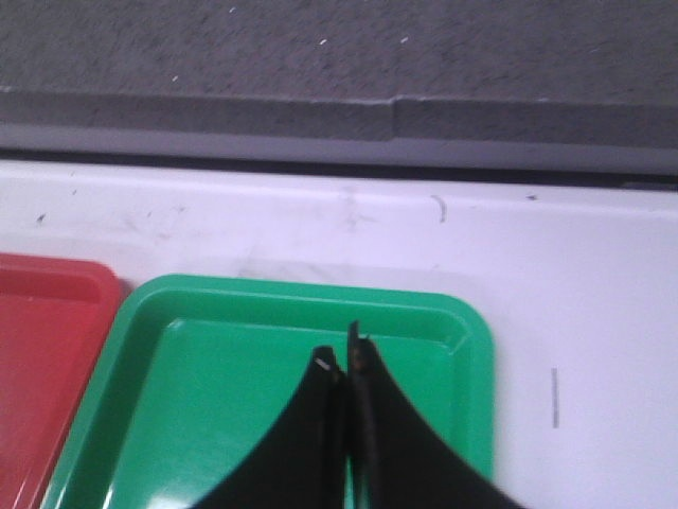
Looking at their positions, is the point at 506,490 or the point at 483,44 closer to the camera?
the point at 506,490

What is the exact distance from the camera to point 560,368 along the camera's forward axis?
346mm

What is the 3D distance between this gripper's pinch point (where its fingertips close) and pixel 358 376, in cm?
2.7

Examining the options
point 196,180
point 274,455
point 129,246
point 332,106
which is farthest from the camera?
point 196,180

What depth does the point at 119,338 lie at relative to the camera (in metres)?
0.358

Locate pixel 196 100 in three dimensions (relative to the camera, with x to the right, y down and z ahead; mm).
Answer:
(-104, -106, 392)

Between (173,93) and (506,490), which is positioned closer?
(506,490)

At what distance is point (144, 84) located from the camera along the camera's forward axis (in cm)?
40.1

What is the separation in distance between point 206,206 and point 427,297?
0.213 meters

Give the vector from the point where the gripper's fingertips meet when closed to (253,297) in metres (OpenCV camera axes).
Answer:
(-0.060, 0.007, 0.248)

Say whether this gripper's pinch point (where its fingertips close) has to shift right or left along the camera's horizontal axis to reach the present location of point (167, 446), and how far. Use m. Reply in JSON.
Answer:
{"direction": "left", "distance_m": 0.027}

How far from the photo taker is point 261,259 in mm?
417

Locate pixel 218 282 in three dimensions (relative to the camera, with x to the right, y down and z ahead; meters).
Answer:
(-0.084, 0.029, 0.373)

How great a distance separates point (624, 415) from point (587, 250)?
118 mm

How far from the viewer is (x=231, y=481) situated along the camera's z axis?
0.067 meters

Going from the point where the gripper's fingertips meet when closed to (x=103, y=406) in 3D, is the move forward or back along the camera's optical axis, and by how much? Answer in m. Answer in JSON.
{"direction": "forward", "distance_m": 0.220}

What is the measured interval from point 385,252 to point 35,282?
271 millimetres

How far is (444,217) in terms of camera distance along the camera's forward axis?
1.368 ft

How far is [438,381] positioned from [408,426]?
28.6 centimetres

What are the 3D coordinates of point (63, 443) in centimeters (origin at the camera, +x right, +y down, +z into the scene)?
(-16.8, 12.4, 32.4)

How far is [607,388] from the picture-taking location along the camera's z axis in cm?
33.6

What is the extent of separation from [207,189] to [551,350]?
1.001ft

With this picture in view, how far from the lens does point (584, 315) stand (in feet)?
1.188

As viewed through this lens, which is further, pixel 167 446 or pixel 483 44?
pixel 483 44

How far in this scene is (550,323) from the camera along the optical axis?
36.2 centimetres

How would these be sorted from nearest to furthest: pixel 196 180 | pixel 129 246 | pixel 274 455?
pixel 274 455 < pixel 129 246 < pixel 196 180

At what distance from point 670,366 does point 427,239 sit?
0.588ft
